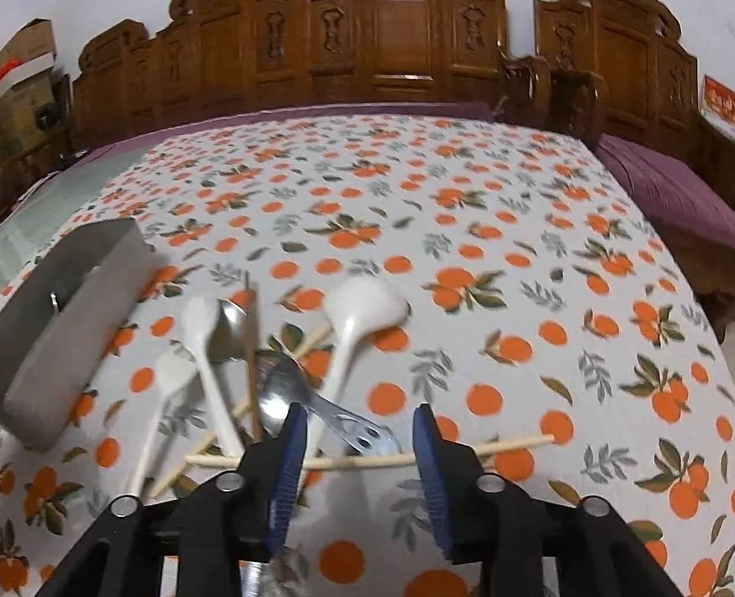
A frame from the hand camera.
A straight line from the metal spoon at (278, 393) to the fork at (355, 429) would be 0.045 meters long.
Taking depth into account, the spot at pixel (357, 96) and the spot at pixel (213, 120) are 0.556 meters apart.
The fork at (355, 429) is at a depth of 0.176 meters.
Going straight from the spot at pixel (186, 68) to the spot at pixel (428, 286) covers 1.546 meters.
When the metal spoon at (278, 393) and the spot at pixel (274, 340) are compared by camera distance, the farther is the spot at pixel (274, 340).
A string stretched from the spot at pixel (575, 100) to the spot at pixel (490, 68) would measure 0.463 meters.
